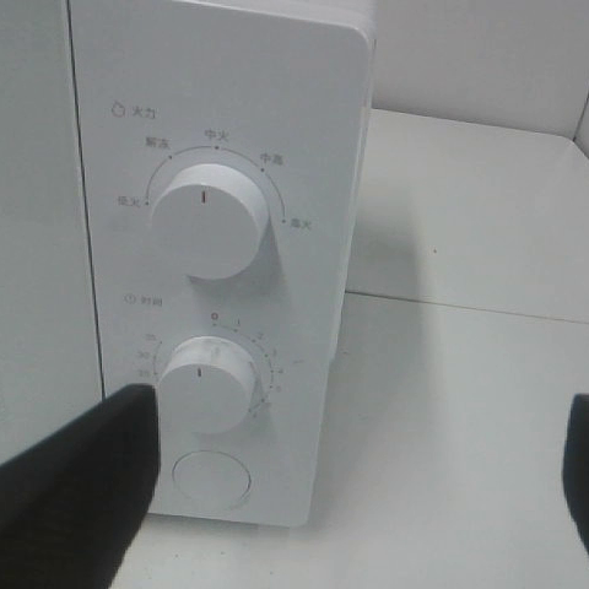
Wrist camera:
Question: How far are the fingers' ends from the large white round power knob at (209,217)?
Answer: 0.109 meters.

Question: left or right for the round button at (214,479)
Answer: Left.

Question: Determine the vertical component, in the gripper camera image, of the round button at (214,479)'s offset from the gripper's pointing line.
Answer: Down by 0.116 meters.

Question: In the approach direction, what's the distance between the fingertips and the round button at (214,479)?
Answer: 0.129 meters.

